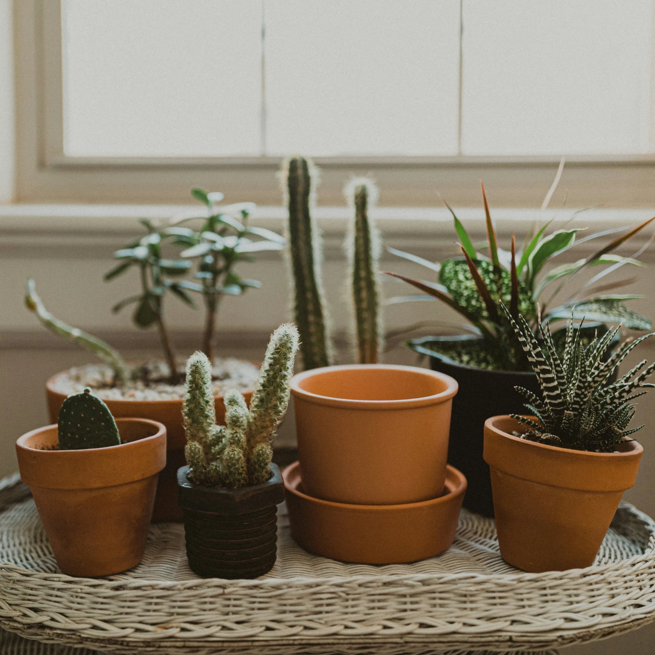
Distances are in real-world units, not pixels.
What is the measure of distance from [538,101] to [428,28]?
0.85 feet

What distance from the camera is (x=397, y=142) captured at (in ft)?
3.90

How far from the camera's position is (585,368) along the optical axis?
558 mm

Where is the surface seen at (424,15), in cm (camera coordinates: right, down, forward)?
(19, -60, 114)

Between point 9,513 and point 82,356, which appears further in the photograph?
point 82,356

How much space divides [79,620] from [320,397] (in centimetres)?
29

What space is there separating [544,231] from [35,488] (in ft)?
2.37

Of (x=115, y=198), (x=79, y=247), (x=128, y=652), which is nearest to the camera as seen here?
(x=128, y=652)

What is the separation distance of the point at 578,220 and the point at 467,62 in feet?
1.34

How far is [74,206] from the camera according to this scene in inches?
43.6

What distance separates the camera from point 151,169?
1162 millimetres

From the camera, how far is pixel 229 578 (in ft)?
1.86

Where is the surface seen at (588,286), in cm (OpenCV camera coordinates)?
(40, -6, 90)

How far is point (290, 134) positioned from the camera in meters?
1.20

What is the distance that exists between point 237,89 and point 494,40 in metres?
0.51

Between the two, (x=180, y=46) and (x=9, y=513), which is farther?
(x=180, y=46)

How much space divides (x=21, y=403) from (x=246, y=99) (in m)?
0.73

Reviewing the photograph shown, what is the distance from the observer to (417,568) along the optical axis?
1.96 ft

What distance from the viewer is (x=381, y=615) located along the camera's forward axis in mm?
492

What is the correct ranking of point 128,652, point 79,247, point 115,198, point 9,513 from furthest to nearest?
point 115,198, point 79,247, point 9,513, point 128,652

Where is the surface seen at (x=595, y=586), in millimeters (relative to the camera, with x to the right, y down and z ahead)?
(241, 233, 527)

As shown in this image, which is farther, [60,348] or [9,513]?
[60,348]

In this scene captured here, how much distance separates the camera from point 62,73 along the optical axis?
3.74 ft
